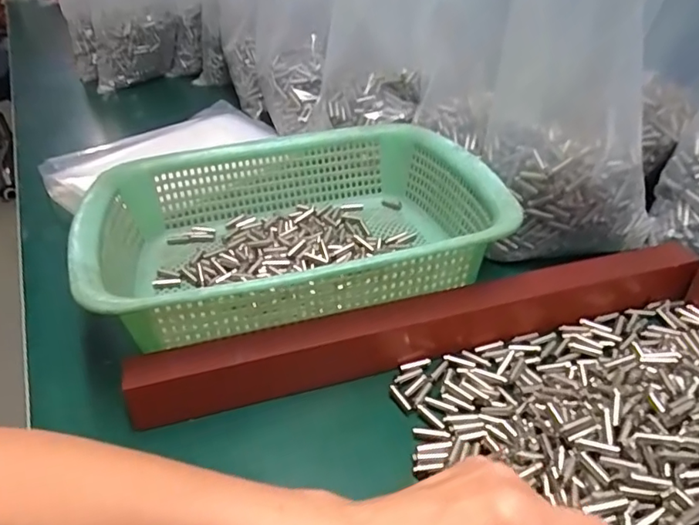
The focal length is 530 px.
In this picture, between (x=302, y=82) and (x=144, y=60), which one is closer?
(x=302, y=82)

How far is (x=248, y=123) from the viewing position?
693 mm

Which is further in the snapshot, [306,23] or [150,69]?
[150,69]

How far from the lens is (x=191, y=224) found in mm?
492

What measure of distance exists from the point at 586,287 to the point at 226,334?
250 millimetres

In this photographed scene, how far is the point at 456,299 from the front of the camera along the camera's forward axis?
0.352 metres

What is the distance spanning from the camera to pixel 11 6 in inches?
68.22

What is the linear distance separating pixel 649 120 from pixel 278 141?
12.84 inches

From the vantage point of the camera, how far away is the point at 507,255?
43.9 centimetres

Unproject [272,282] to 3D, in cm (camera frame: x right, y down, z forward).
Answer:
(-4.4, 1.2, 30.8)

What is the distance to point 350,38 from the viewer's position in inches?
20.24

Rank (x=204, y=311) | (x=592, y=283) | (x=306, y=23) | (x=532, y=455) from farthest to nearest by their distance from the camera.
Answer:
(x=306, y=23) → (x=592, y=283) → (x=204, y=311) → (x=532, y=455)

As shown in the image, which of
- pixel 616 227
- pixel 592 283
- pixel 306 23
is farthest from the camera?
pixel 306 23

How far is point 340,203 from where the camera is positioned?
517 mm

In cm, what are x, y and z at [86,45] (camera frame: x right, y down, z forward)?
(-44.0, -36.3, 89.1)

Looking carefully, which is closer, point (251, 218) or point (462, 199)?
point (462, 199)

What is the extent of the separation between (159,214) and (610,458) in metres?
0.392

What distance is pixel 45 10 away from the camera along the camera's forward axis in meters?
1.523

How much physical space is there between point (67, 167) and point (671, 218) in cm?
57.5

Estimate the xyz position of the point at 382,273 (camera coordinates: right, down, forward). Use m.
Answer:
(0.021, 0.007, 0.343)

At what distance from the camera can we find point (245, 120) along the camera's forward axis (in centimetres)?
69.6

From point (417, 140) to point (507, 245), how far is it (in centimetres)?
12.6
